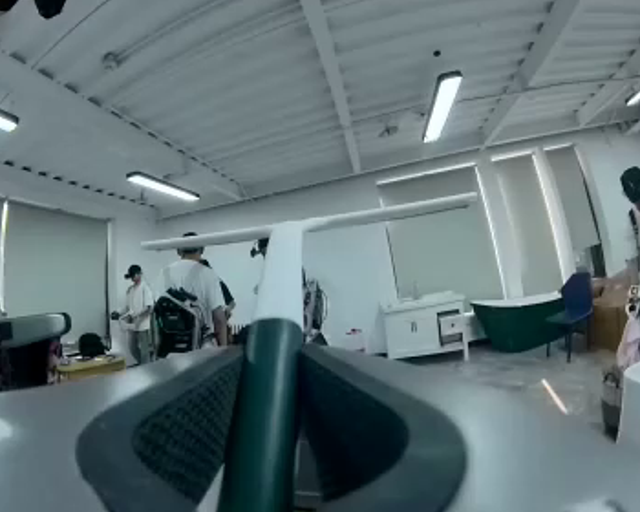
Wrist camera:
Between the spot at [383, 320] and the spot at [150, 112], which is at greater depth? The spot at [383, 320] is farther.
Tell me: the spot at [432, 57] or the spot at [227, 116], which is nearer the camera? The spot at [432, 57], it seems.
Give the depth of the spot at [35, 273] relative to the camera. The depth is 2.45 m.
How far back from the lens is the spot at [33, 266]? 2.42 m, roughly.
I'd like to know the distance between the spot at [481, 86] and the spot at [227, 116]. Just about 2.60 m.
